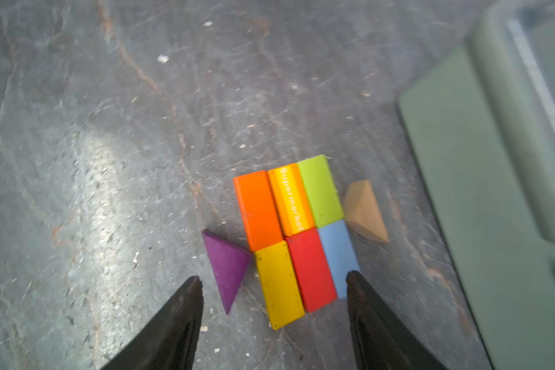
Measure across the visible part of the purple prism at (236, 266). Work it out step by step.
Real size ≈ 2.7 cm
Opposite edges: (214, 273), (249, 262)
Apparent size = √((249 - 214)² + (273 - 262)²) = 37 px
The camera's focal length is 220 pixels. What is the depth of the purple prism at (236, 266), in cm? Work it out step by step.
Depth = focal length · real size / apparent size = 220 · 2.7 / 37 = 16.1 cm
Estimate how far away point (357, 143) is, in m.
0.244
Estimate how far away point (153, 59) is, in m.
0.203
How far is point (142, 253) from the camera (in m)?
0.169
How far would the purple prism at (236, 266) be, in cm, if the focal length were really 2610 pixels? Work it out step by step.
Depth = focal length · real size / apparent size = 2610 · 2.7 / 37 = 190.5 cm
